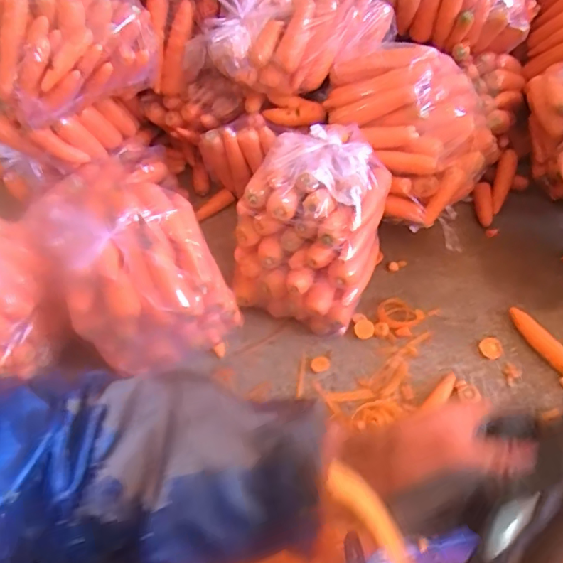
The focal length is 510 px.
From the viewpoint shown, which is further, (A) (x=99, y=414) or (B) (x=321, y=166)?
(B) (x=321, y=166)

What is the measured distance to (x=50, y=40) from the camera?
943 mm

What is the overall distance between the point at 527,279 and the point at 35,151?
1063mm

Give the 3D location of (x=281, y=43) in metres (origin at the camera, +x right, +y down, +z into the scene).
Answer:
(0.002, -0.438, 0.934)

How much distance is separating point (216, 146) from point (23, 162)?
0.433 metres

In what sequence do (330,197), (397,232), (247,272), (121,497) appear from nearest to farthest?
(121,497) → (330,197) → (247,272) → (397,232)

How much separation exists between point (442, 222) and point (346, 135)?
277 millimetres

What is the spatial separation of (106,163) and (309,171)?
0.550 metres

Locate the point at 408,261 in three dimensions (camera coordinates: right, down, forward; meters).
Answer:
(0.274, -0.043, 1.092)

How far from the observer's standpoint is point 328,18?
0.923m

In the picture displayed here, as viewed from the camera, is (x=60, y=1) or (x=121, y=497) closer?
(x=121, y=497)

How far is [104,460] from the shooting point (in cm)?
31.6

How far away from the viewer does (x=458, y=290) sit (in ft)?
3.317

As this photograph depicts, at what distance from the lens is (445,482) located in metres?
0.280

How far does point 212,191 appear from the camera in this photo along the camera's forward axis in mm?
1288

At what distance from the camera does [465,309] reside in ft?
3.220

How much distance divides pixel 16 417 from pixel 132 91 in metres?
0.936

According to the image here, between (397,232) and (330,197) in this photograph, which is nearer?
(330,197)

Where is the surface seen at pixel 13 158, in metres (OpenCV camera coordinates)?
(-0.585, -0.270, 1.148)

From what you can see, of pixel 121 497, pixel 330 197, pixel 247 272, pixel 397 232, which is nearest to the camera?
pixel 121 497

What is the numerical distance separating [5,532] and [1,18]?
3.145 ft

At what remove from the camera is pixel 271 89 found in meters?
1.024

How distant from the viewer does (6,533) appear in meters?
0.299
